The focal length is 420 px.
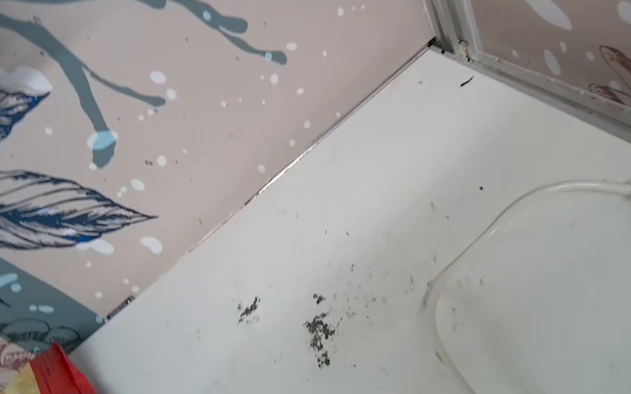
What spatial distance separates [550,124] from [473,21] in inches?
8.51

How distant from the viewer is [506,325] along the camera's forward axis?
27.6 centimetres

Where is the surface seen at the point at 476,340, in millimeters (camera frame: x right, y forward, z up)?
(114, 280, -95)

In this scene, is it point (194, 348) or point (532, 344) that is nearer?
point (532, 344)

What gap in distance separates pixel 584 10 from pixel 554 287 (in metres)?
0.23

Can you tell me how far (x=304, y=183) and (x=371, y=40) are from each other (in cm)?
19.1

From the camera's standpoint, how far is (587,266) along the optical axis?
0.27 meters

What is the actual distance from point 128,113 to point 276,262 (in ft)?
0.71

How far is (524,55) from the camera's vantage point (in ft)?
1.54

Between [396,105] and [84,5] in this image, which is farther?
[396,105]

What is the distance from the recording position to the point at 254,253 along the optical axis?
459 mm

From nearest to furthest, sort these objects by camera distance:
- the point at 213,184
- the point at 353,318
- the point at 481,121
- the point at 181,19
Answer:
the point at 353,318 < the point at 481,121 < the point at 181,19 < the point at 213,184

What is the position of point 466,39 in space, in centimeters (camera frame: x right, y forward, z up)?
(19.5, 53.8, 18.7)

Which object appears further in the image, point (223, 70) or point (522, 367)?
point (223, 70)

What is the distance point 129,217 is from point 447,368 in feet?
1.32

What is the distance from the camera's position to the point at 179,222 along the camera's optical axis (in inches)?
21.17

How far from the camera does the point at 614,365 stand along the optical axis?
231mm

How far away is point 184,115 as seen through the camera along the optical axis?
48.7 cm

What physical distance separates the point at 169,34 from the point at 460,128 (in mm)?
307

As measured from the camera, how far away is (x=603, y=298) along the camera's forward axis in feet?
0.84

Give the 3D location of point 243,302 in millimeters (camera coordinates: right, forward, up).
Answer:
(-72, 420, -101)

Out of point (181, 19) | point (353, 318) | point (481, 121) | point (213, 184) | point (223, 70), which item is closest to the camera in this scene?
point (353, 318)

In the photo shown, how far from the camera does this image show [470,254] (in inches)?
12.66
